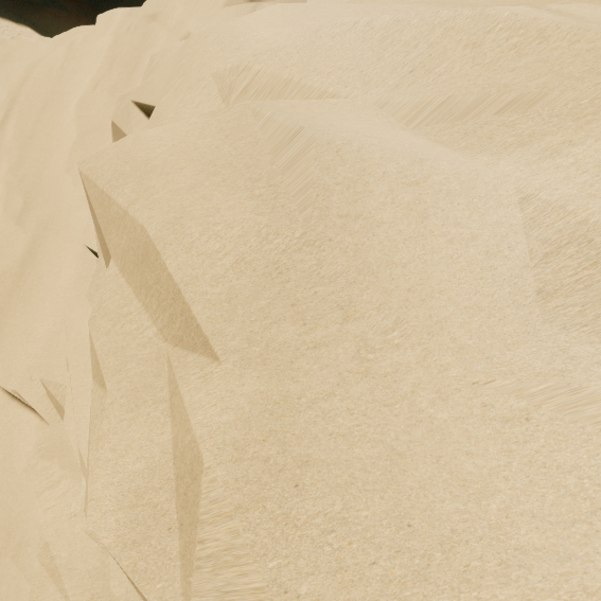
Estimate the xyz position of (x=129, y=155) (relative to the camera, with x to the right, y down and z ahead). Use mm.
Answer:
(-1163, -991, 2293)

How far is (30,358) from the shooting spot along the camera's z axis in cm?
568

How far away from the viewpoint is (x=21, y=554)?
570cm

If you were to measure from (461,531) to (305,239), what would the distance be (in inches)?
43.0

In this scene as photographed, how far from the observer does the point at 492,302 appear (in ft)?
4.15

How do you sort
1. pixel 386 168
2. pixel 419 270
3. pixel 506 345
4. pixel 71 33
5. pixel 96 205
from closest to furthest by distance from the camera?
pixel 506 345 < pixel 419 270 < pixel 386 168 < pixel 96 205 < pixel 71 33

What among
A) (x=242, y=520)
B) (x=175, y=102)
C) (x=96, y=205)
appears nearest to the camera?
(x=242, y=520)

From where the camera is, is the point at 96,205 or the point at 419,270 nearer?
the point at 419,270

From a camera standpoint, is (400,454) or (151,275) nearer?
(400,454)

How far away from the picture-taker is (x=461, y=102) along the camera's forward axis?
5.93ft

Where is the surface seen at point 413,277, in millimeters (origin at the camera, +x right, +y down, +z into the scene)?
(440, -92, 1321)

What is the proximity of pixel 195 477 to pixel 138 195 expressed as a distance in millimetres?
1544

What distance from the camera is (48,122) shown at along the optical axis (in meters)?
9.62

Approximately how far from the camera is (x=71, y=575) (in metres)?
3.61

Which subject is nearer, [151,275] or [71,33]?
[151,275]

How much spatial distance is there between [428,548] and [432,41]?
2561 millimetres

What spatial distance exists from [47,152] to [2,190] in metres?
1.81

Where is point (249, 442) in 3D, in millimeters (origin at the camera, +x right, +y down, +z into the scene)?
(-176, 488, 1171)

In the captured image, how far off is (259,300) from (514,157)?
127 cm

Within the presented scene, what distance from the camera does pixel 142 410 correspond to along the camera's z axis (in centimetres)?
168

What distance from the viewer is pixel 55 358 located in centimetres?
496

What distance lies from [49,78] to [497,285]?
1367 cm

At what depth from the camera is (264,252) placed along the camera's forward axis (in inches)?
58.8
